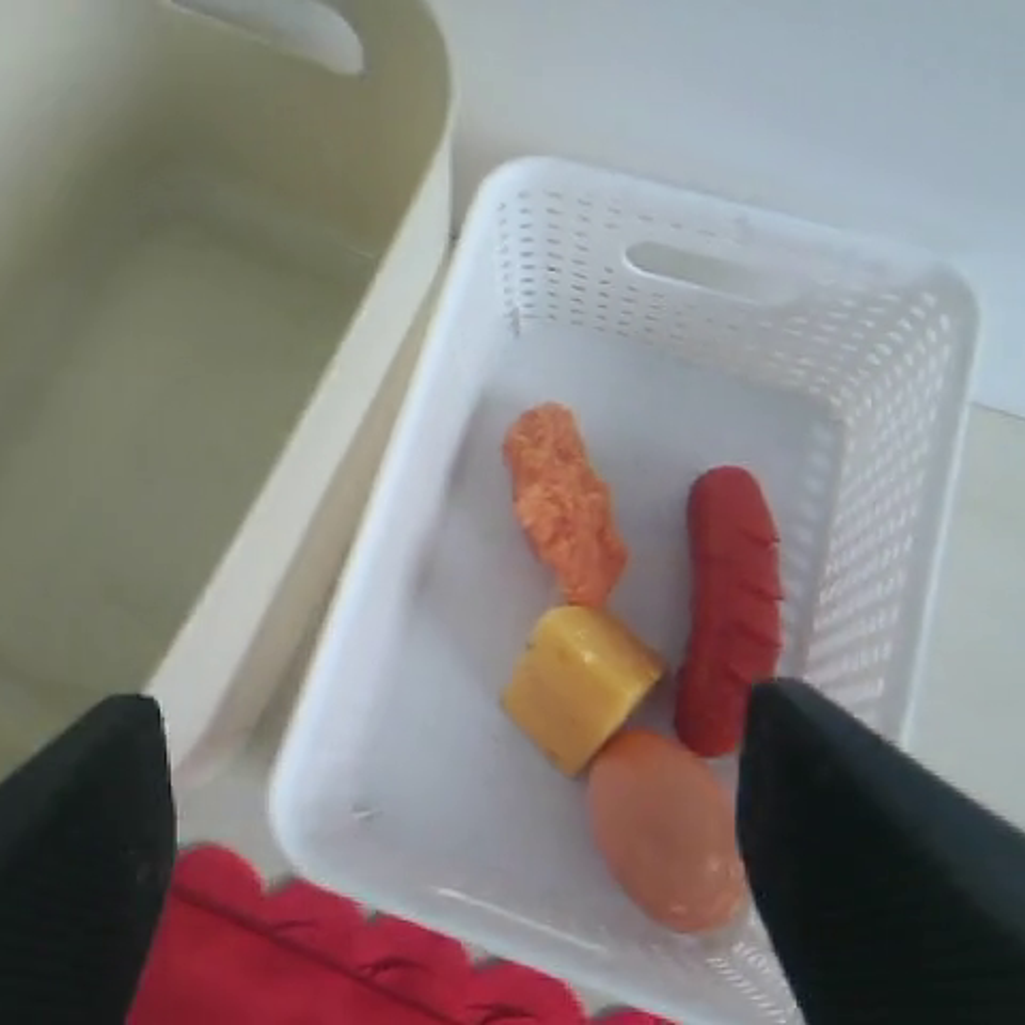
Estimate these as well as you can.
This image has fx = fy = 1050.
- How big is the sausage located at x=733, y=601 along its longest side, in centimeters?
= 9.4
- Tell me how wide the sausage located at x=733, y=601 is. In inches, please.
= 1.1
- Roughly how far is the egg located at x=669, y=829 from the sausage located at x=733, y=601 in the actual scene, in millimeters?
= 75
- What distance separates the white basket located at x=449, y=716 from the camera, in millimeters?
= 348
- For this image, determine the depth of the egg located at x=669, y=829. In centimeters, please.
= 30.6
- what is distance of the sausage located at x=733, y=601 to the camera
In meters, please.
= 0.337
